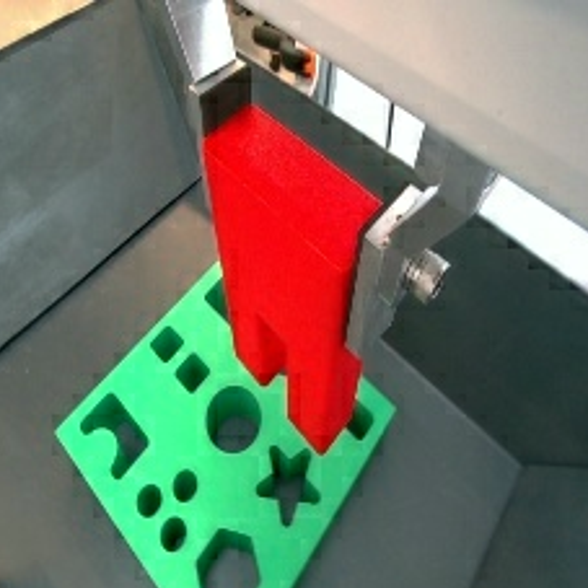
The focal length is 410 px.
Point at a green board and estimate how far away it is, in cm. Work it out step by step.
Position in the image: (200, 467)
Edges: (104, 378), (316, 543)
Span in pixels = √((316 − 104)² + (543 − 378)²) = 269 px
Actual span ≈ 23.4 cm
Depth = focal length × actual span / span in pixels = 410 × 23.4 / 269 = 35.7 cm
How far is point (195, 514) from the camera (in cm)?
34.4
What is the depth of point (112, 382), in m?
0.398
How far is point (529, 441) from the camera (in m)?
0.401
